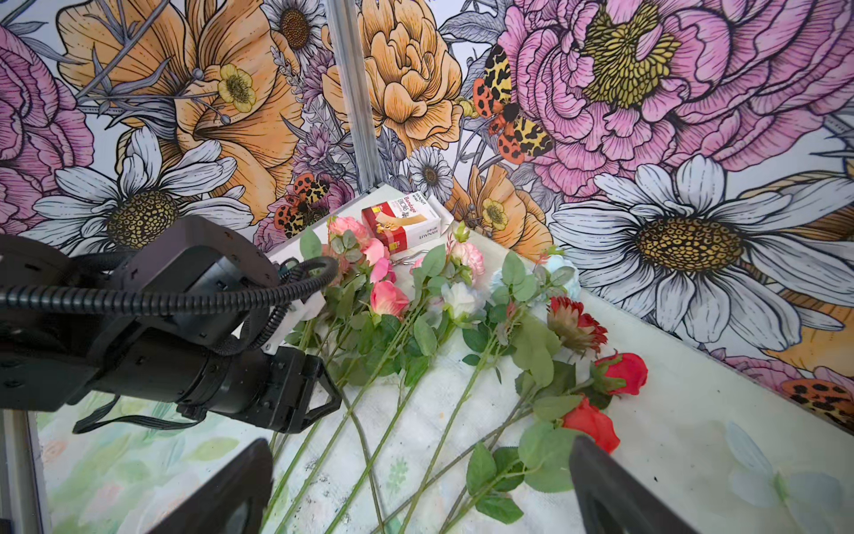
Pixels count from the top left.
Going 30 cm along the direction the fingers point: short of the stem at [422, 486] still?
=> no
